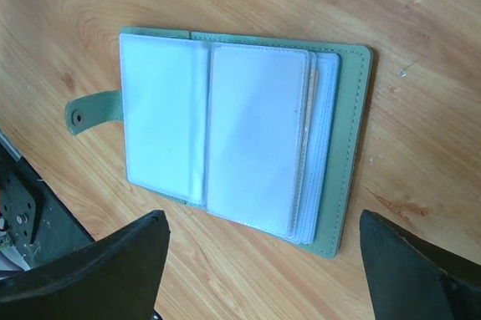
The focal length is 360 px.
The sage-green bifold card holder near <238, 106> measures 0.101 m across.
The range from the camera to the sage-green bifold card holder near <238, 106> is 0.183 m.
